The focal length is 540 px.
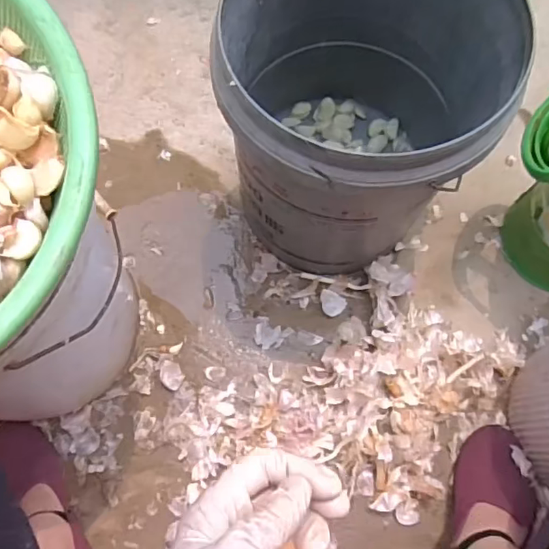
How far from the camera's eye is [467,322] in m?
0.743

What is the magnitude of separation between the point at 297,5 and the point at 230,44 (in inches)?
4.54

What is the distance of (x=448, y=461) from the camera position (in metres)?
0.673

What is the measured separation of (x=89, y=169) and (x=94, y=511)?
0.467 m

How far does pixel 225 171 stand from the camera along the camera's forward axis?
31.64 inches

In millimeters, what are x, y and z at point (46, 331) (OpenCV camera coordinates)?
(-175, 44, 405)

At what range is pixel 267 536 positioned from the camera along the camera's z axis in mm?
233

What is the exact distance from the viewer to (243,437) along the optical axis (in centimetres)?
66.8

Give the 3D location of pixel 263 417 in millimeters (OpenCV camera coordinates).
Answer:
(-14, 182, 673)

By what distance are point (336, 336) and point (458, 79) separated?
0.344 meters

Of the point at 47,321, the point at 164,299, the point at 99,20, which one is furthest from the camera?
the point at 99,20

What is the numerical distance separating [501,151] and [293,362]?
45.9 cm

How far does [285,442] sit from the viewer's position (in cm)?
66.8

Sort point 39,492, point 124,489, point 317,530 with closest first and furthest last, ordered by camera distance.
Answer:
point 317,530, point 39,492, point 124,489

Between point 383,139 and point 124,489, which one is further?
point 383,139

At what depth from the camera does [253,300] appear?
0.736 metres

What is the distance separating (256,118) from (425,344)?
38.9cm

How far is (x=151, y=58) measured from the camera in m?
0.873

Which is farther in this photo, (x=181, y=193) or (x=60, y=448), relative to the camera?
(x=181, y=193)

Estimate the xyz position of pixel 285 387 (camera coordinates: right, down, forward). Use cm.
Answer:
(1.3, 14.8, 69.7)

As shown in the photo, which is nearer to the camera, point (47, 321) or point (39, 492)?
point (47, 321)

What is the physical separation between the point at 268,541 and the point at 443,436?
0.510m

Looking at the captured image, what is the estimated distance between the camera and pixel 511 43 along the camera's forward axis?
0.530 metres
